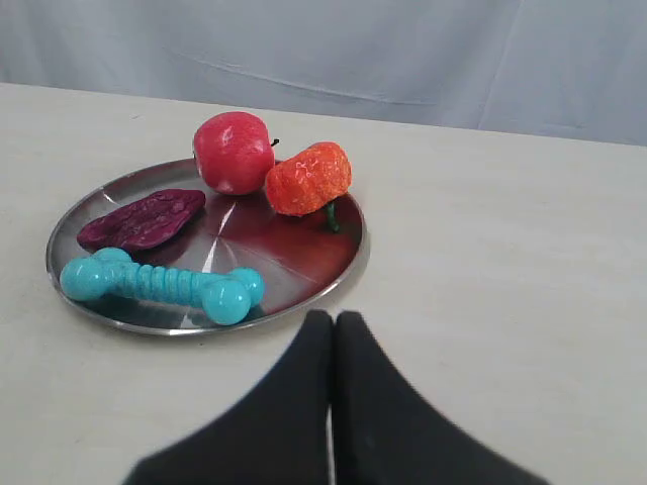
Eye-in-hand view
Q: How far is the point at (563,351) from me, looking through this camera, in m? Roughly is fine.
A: 0.35 m
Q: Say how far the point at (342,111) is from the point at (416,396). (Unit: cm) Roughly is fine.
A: 102 cm
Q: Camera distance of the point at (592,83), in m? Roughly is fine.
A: 0.93 m
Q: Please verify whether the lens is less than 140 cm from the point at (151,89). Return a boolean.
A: true
